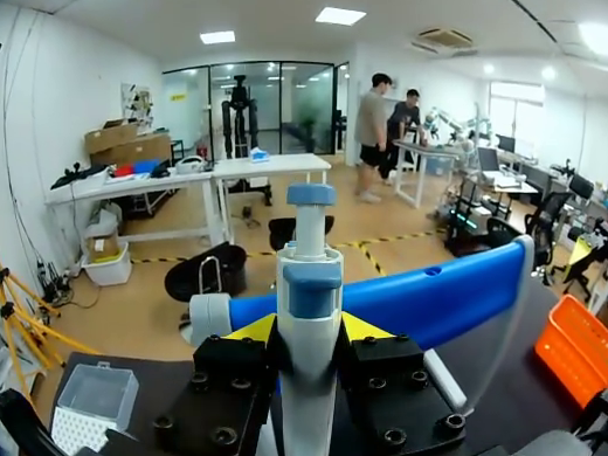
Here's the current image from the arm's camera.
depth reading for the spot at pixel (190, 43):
3.32 m.
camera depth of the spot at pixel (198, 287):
1.02 m.
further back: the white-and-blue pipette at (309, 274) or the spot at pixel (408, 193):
The spot at pixel (408, 193).
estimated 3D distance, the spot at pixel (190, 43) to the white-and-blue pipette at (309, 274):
5.19 m.
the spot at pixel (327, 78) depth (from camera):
4.97 m.
